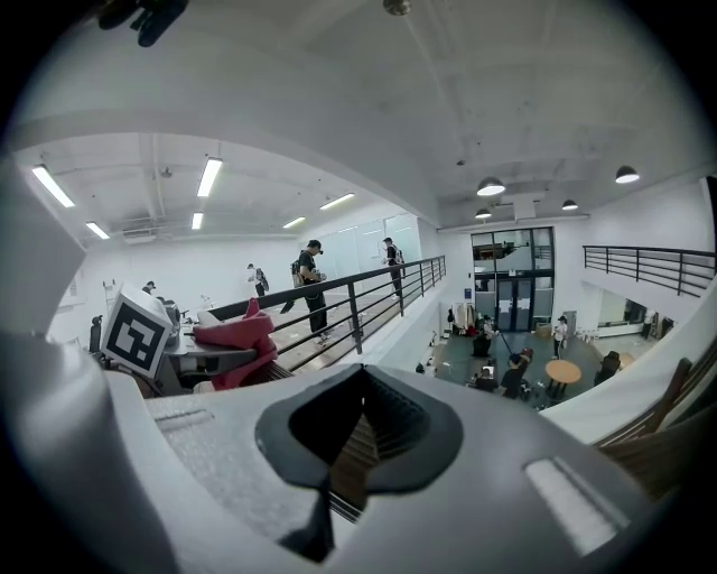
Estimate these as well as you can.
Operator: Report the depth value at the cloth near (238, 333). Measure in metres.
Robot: 0.19 metres.
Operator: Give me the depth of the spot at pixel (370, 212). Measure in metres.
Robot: 5.08 metres.
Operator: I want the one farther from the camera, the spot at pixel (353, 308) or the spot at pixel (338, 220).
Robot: The spot at pixel (338, 220).
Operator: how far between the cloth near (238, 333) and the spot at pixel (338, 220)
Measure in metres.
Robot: 6.05 metres.
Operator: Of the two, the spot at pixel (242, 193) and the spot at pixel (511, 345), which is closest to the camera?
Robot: The spot at pixel (242, 193).
